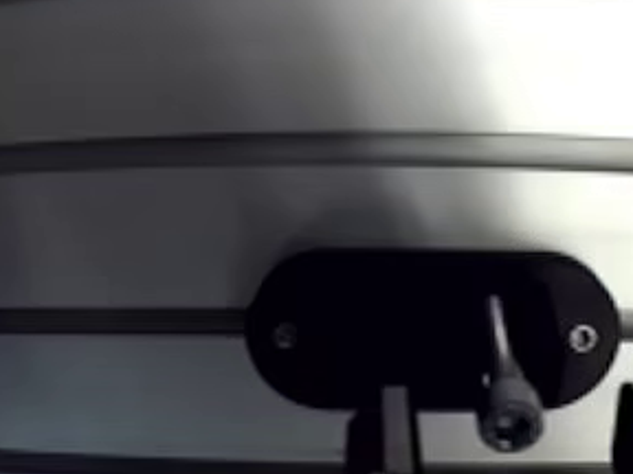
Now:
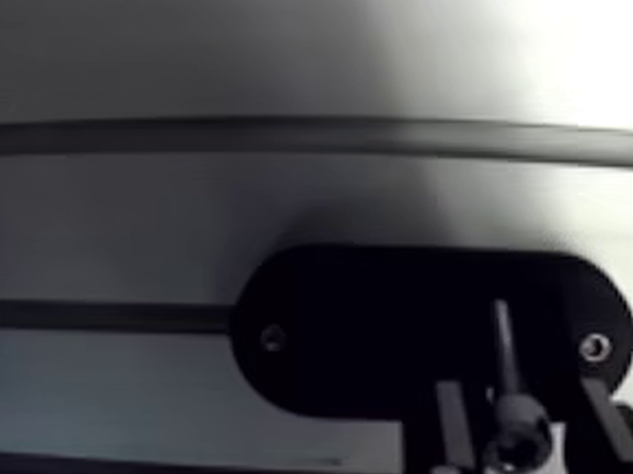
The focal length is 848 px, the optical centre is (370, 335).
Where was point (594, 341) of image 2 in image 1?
[582, 332]
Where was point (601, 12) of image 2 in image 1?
[578, 28]
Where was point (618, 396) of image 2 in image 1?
[606, 384]
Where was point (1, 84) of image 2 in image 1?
[26, 106]
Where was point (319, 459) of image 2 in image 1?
[329, 450]
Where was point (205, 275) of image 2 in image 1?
[219, 280]
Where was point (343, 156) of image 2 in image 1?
[345, 168]
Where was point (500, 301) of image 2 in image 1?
[493, 297]
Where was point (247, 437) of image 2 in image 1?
[261, 431]
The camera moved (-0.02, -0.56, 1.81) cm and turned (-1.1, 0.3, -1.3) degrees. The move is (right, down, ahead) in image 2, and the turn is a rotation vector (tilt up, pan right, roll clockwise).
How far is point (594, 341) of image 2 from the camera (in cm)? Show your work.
In image 1: (582, 332)
Lens distortion: small
Without the rotation = (582, 332) rotated by (1.1, -0.3, 1.3) degrees = (578, 320)
Disparity in y = 320 - 341 = -21 px
Pixels from centre = 320 - 335 = -15 px
Depth = (focal length · move down - pixels from centre · move ahead) / disparity = (848 · (-0.56) - (-15) · 1.81) / (-21) = (-474.88 - (-27.15)) / (-21) = -447.73 / (-21) = 21.3 cm
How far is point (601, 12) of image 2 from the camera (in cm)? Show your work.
In image 1: (578, 28)
Lens distortion: too large to triangulate
Depth by eye ≈ 18.9 cm
